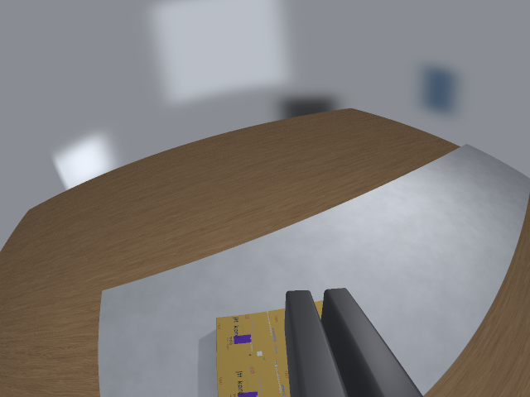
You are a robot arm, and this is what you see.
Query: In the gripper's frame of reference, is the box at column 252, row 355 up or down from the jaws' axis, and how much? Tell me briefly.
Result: You need 203 millimeters down.
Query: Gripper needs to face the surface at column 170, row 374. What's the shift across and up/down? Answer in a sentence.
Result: Move 198 millimeters to the left and 273 millimeters down to align with the surface at column 170, row 374.
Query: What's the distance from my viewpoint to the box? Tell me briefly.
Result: Around 281 millimeters.
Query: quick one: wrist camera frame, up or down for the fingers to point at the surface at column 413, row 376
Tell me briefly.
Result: Shift down.
